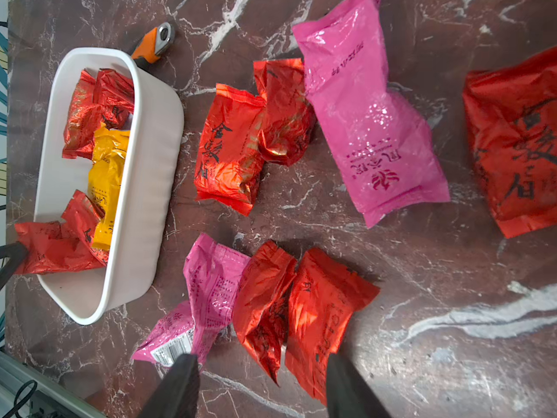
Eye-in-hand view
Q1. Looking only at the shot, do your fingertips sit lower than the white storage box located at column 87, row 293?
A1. yes

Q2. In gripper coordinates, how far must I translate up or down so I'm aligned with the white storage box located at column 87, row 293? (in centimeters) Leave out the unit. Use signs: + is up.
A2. -14.4

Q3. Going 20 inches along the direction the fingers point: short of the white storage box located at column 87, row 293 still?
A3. no

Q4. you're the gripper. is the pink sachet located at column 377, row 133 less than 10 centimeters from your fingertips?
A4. no

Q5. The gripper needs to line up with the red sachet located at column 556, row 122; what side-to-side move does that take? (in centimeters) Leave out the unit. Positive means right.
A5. +13.3

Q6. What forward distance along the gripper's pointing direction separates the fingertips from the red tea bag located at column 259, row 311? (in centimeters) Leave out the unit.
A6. 8.2

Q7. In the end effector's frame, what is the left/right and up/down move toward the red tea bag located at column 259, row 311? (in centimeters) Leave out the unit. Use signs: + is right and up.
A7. (-0.1, -6.0)

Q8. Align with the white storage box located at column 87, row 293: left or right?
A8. left

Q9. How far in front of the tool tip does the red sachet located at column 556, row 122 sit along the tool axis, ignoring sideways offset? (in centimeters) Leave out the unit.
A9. 7.1

